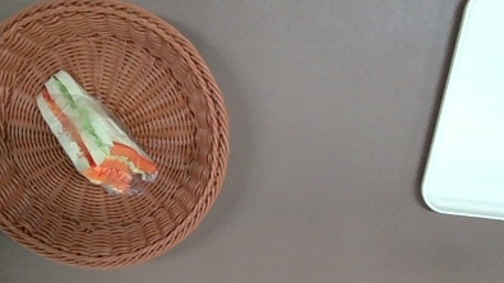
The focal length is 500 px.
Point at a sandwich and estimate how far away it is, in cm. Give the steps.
Location: (97, 133)
Edges: (70, 157), (113, 118)
Span in pixels = sqrt((113 - 70)^2 + (157 - 118)^2) = 58 px
Physical span ≈ 5.6 cm
Distance = focal length * physical span / span in pixels = 500 * 5.6 / 58 = 48.3 cm
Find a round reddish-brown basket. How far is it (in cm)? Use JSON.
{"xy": [5, 191], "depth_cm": 56.1}
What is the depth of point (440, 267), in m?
0.630
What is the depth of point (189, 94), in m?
0.548
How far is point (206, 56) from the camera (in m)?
0.556
